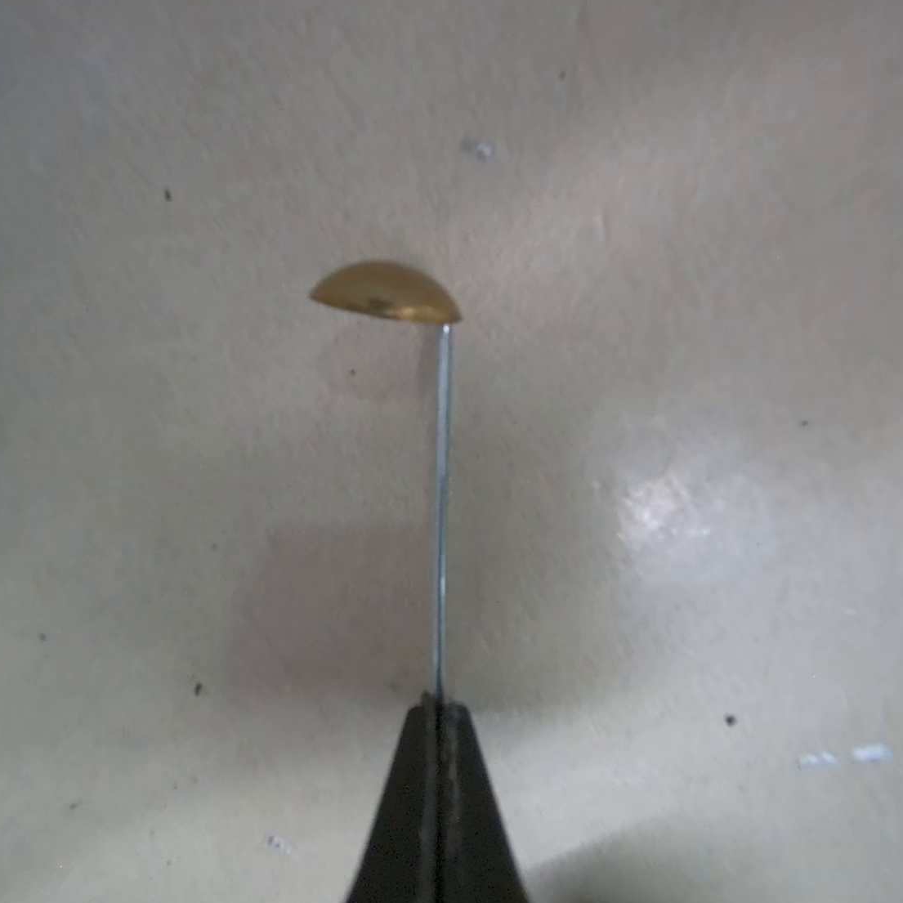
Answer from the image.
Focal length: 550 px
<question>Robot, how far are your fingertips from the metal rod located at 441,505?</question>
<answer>3.9 centimetres</answer>
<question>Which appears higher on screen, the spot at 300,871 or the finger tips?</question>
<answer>the finger tips</answer>
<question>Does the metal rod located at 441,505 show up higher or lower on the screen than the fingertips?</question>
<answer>higher</answer>
